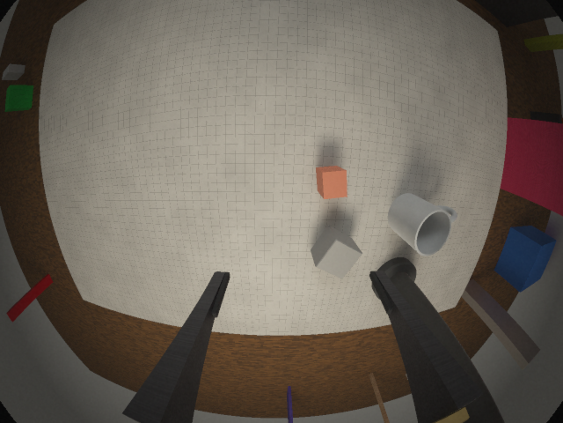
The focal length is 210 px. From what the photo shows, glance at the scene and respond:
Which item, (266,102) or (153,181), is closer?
(266,102)

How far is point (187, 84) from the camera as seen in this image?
0.23 m

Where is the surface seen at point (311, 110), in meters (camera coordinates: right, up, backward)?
(0.039, 0.131, -0.251)

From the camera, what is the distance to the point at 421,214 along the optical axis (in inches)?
8.99

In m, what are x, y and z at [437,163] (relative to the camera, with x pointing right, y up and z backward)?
(0.258, 0.079, -0.276)

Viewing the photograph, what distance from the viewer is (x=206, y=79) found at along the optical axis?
0.23 m

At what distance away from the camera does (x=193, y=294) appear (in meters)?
0.35

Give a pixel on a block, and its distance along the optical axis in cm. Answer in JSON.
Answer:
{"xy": [332, 181], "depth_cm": 24.1}

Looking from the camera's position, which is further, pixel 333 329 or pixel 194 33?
pixel 333 329

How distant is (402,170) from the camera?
11.00 inches

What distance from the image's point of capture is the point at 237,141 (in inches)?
10.32

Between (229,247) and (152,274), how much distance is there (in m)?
0.17

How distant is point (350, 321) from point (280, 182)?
319 millimetres

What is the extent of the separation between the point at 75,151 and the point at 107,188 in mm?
115

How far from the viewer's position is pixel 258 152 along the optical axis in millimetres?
268

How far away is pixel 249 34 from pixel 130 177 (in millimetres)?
274

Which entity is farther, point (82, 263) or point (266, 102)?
point (82, 263)

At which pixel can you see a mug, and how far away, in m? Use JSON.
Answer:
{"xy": [412, 218], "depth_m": 0.242}

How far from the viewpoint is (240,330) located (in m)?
0.38
